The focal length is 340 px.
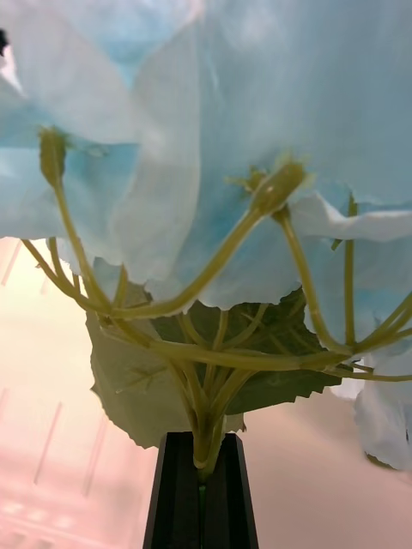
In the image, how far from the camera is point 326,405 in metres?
0.344

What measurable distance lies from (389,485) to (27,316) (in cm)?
40.8

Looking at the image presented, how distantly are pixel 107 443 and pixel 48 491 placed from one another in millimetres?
68

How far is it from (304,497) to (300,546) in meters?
0.040

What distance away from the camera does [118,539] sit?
30.4cm

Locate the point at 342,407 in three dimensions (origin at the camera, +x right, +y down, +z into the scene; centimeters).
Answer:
(14.2, 13.7, 34.3)

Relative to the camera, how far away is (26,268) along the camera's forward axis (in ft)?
1.270

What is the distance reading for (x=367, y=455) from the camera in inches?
12.93

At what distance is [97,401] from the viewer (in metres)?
0.340

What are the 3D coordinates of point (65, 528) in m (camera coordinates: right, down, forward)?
(-0.126, 0.233, 0.304)

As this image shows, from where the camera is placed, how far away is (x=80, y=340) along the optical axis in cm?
36.0

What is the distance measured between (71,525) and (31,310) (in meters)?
0.214

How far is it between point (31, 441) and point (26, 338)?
0.103 meters

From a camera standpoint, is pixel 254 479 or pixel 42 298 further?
pixel 42 298

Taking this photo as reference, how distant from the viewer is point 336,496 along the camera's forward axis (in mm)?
319

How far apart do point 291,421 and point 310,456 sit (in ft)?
0.119

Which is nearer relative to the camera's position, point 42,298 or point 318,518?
point 318,518

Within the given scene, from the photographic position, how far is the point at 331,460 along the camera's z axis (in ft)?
1.077

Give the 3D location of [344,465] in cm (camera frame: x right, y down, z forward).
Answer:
(13.8, 18.7, 32.7)

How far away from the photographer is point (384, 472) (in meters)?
0.324

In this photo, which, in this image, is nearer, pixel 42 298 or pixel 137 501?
pixel 137 501
